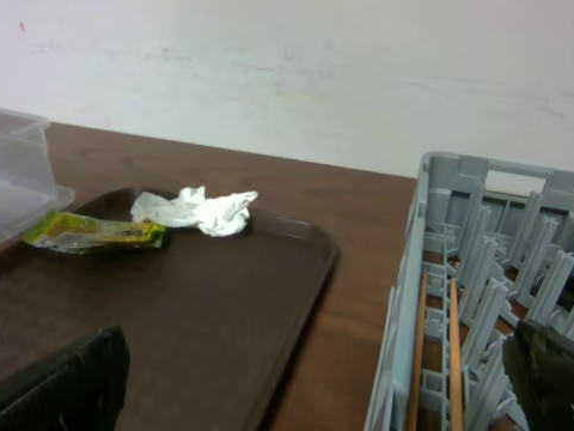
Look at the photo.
<question>What's the forward offset of the brown serving tray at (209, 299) from the fingertips along the tool axis? Roughly is fine. Reply in plain English.</question>
<answer>For the fingertips to be even with the brown serving tray, the arm must advance 0.21 meters.</answer>
<question>How far does the hand need to go straight ahead to be even with the tissue? Roughly is fine. Reply in plain English.</question>
<answer>Ignoring sideways offset, the tissue is ahead of the fingertips along the gripper's pointing direction by 0.32 meters.</answer>
<question>Estimate how far the tissue sits to the left or right of the gripper tips. Roughly is fine. Reply in plain English.</question>
<answer>With respect to the gripper tips, the lateral displacement of the tissue is 0.11 meters to the left.</answer>
<question>Can you confirm the brown serving tray lies to the right of the end effector?</question>
<answer>No</answer>
